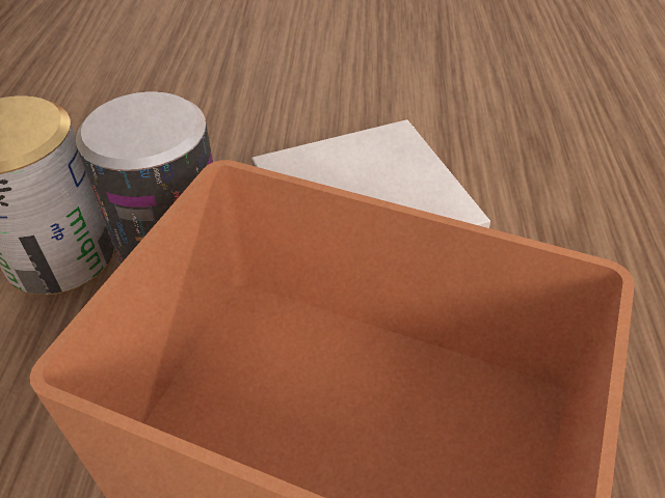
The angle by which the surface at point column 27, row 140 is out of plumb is 90 degrees.
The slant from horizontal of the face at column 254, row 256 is 90 degrees.
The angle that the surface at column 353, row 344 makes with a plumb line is 90 degrees.
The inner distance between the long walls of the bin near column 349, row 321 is 6 inches.
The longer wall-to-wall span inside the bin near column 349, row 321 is 8 inches.
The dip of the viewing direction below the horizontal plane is 46 degrees.
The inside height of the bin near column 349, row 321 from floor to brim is 4 inches.
